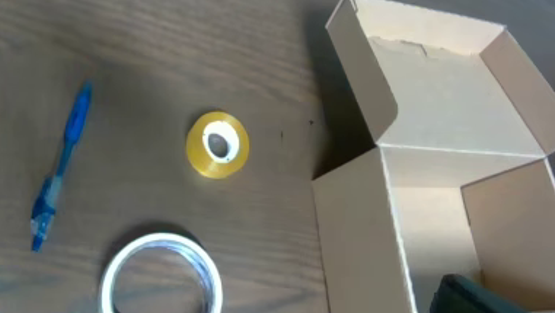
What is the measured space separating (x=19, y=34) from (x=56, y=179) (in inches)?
5.28

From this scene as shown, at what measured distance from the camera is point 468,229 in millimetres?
533

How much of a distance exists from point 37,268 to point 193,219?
127mm

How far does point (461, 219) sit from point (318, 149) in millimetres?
176

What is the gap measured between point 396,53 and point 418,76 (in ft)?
0.101

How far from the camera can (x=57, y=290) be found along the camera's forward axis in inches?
12.99

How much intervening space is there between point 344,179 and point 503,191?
0.607 ft

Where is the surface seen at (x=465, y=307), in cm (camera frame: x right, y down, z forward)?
(3.3, 2.7, 9.1)

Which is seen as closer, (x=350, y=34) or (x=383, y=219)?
(x=383, y=219)

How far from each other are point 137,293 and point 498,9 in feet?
2.030

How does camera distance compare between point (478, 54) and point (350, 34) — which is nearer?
point (350, 34)

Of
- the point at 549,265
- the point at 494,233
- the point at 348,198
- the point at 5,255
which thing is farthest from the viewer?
the point at 494,233

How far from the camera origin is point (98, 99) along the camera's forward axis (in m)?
0.387

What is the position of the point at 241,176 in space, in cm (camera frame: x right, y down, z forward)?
(-3.4, 1.8, 42.9)

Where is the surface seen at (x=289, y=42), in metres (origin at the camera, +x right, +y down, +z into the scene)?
(0.011, -0.121, 0.504)

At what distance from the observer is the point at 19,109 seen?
1.158 feet

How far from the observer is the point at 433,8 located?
0.634m

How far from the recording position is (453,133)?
0.433 metres

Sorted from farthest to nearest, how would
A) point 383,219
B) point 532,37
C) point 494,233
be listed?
point 532,37 > point 494,233 > point 383,219

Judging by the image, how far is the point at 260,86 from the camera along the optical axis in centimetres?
46.9

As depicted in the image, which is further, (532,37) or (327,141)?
(532,37)

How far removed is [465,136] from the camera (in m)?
0.438

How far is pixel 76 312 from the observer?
0.332 m
